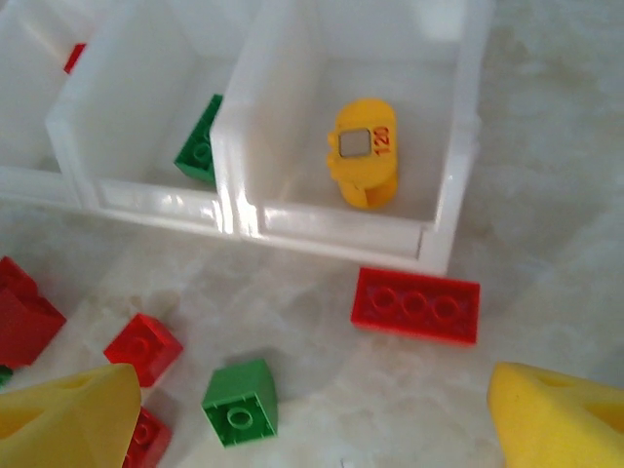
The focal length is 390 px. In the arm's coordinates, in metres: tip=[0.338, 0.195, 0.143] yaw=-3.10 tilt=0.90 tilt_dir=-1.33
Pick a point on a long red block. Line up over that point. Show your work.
Long red block: at (31, 321)
Going straight down, the gripper lands at: (371, 398)
Gap right in the picture: about -0.216 m
Gap up in the picture: about 0.049 m
Picture right, in the arm's axes = (cos(yaw), sin(yaw)) = (cos(-3.10), sin(-3.10)) = (-0.999, -0.042)
Picture up, in the arm's axes = (-sin(yaw), cos(yaw)) = (0.042, -0.999)
Move = gap right * picture right + gap up * picture up = -0.216 * (-0.999, -0.042) + 0.049 * (0.042, -0.999) = (0.218, -0.040) m
Target = tip + move = (0.338, 0.195) + (0.218, -0.040) = (0.556, 0.155) m
Length of the move = sqrt(0.218^2 + (-0.040)^2) = 0.222 m
Lined up to begin with (within 0.02 m)? 0.222 >= 0.02, so no
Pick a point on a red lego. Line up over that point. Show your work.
Red lego: at (397, 302)
Going straight down, the gripper lands at: (371, 398)
Gap right in the picture: about 0.019 m
Gap up in the picture: about 0.047 m
Picture right, in the arm's axes = (cos(yaw), sin(yaw)) = (cos(-3.10), sin(-3.10)) = (-0.999, -0.042)
Picture up, in the arm's axes = (-sin(yaw), cos(yaw)) = (0.042, -0.999)
Move = gap right * picture right + gap up * picture up = 0.019 * (-0.999, -0.042) + 0.047 * (0.042, -0.999) = (-0.017, -0.048) m
Target = tip + move = (0.338, 0.195) + (-0.017, -0.048) = (0.321, 0.147) m
Length of the move = sqrt((-0.017)^2 + (-0.048)^2) = 0.051 m
Lined up to begin with (within 0.02 m)? 0.051 >= 0.02, so no
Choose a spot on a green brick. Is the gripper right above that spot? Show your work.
Green brick: at (239, 405)
Going straight down, the gripper lands at: (371, 398)
Gap right in the picture: about -0.067 m
Gap up in the picture: about -0.003 m
Picture right, in the arm's axes = (cos(yaw), sin(yaw)) = (cos(-3.10), sin(-3.10)) = (-0.999, -0.042)
Picture up, in the arm's axes = (-sin(yaw), cos(yaw)) = (0.042, -0.999)
Move = gap right * picture right + gap up * picture up = -0.067 * (-0.999, -0.042) + (-0.003) * (0.042, -0.999) = (0.067, 0.006) m
Target = tip + move = (0.338, 0.195) + (0.067, 0.006) = (0.405, 0.201) m
Length of the move = sqrt(0.067^2 + 0.006^2) = 0.067 m
Lined up (within 0.02 m)? 0.067 >= 0.02, so no
